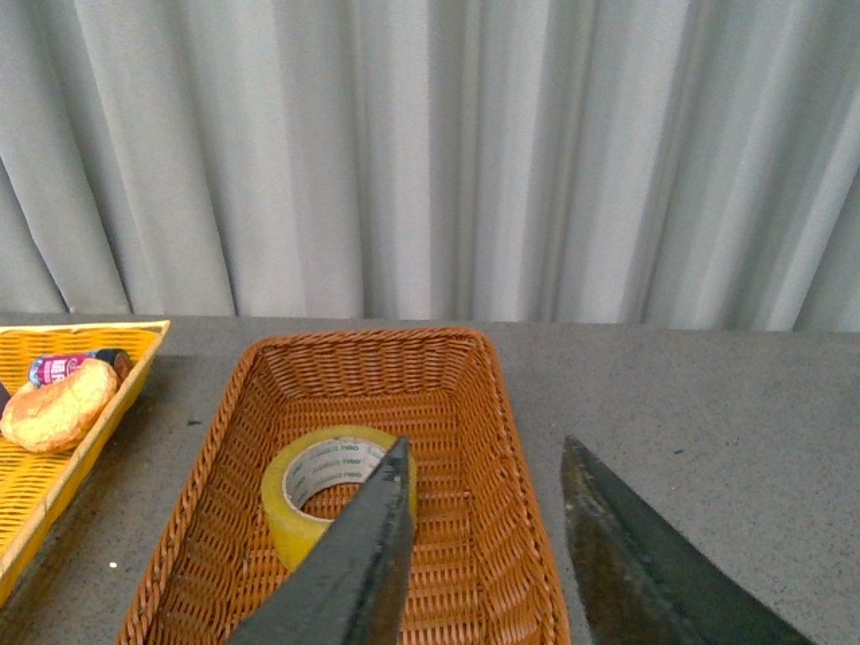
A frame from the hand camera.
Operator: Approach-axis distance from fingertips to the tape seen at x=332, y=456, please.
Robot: 9.3in
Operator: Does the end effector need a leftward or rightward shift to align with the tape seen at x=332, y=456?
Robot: left
